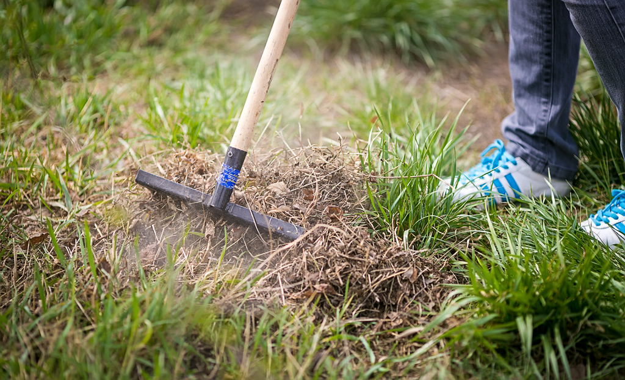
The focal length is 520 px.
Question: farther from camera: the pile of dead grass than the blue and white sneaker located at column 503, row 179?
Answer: No

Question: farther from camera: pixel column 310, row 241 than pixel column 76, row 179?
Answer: No

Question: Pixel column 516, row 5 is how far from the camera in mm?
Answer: 1004 millimetres

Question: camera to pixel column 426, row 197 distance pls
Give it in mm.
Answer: 936 millimetres

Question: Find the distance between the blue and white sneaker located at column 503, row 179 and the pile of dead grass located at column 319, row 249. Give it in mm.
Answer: 455 millimetres

